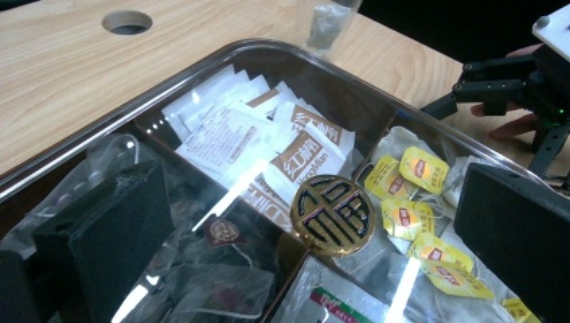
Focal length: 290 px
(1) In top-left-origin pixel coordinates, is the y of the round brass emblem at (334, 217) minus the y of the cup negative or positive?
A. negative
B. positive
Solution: B. positive
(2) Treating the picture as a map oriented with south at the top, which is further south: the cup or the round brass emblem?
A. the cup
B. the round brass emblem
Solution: A. the cup
